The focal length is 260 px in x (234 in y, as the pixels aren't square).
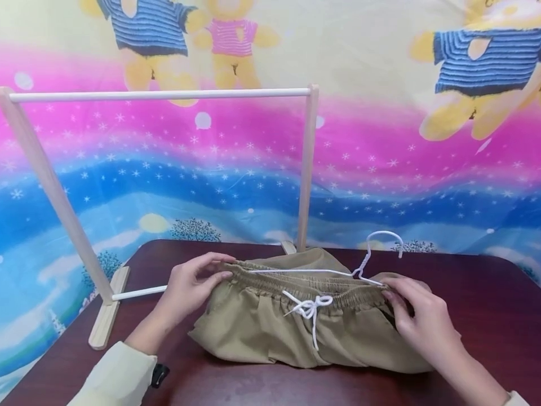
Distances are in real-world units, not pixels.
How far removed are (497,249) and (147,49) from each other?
3.129 feet

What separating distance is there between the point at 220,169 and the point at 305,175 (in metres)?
0.215

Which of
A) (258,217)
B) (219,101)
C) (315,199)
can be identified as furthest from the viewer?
(258,217)

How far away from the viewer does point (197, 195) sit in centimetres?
66.4

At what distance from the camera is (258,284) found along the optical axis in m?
0.454

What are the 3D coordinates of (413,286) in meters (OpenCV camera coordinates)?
(0.199, 0.129, 0.365)

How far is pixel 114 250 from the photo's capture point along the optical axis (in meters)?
0.664

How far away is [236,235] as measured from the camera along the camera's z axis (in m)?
0.735

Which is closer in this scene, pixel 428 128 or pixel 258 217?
pixel 428 128

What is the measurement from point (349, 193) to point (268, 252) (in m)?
0.327

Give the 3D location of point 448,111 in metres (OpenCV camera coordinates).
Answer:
(0.306, -0.176, 0.451)

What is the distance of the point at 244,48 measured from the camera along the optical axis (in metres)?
0.479

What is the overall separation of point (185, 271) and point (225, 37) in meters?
0.465

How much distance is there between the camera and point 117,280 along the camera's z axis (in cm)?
60.9

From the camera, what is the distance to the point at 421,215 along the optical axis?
26.44 inches

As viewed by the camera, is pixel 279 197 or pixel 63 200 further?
pixel 279 197

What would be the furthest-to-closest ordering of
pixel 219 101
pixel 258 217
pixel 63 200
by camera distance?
pixel 258 217, pixel 219 101, pixel 63 200

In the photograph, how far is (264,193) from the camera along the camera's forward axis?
68.1cm

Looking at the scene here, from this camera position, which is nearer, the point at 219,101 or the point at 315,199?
the point at 219,101

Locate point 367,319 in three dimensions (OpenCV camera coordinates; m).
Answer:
(0.153, 0.206, 0.417)

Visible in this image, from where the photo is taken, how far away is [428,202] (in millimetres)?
621

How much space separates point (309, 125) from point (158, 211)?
1.588 feet

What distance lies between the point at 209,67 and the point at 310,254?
0.491m
